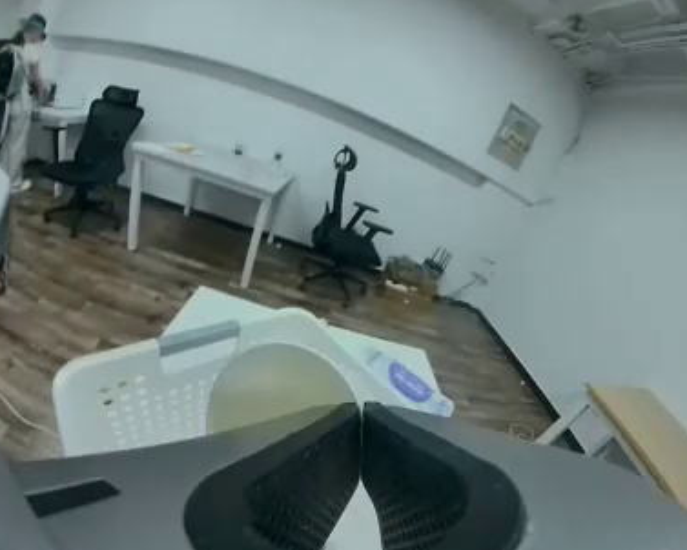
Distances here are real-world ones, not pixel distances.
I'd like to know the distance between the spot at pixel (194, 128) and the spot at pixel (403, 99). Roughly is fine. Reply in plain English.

The distance separating the spot at pixel (194, 128) and the spot at pixel (403, 99) is roughly 6 feet.

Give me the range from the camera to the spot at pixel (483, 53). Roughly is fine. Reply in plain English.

In this image, the depth of the spot at pixel (483, 53) is roughly 6 feet.

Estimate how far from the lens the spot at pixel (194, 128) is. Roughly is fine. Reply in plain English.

The camera depth at the spot at pixel (194, 128) is 7 feet.

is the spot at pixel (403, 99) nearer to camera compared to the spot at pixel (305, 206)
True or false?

True.

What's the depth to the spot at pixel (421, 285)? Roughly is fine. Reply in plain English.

From where the picture was taken, the spot at pixel (421, 285) is about 9 feet away.

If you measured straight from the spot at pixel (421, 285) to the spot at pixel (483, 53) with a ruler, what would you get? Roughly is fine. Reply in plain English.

Going straight from the spot at pixel (421, 285) to the spot at pixel (483, 53) covers 8 feet.

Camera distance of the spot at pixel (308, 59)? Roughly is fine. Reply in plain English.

From where the picture was taken, the spot at pixel (308, 59) is about 7 feet away.

